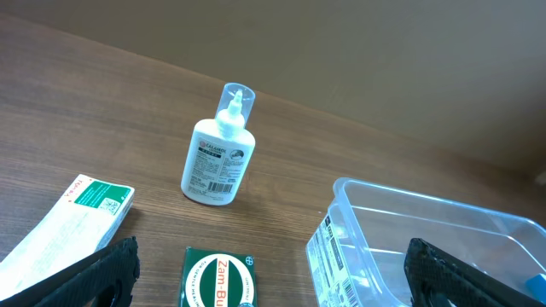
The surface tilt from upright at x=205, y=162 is 1 deg.
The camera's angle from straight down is 57 deg.
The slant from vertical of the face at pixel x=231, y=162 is 2 deg.
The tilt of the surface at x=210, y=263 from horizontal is 4 deg.
